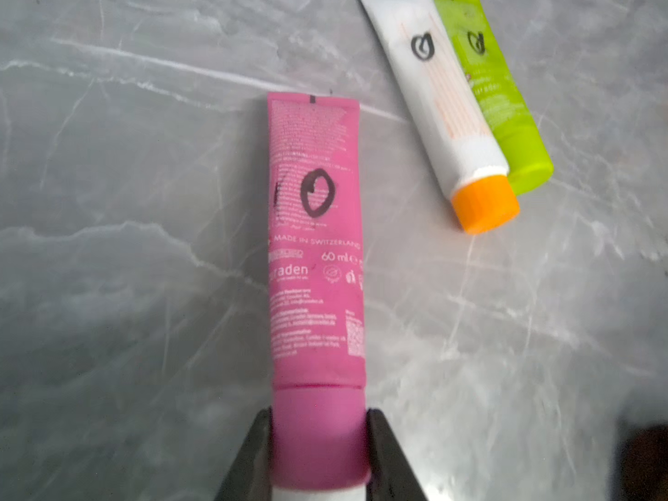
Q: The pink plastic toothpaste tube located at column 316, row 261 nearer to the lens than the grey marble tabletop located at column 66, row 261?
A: yes
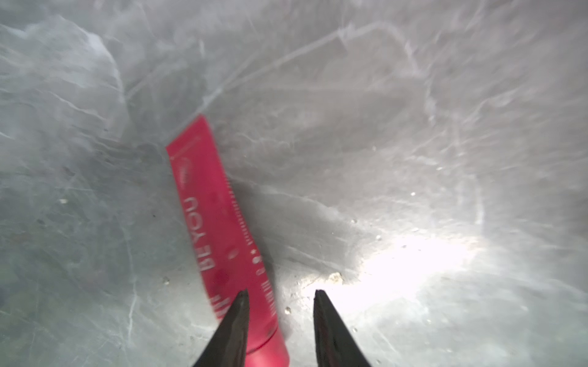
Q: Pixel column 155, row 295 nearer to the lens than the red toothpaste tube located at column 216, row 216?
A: no
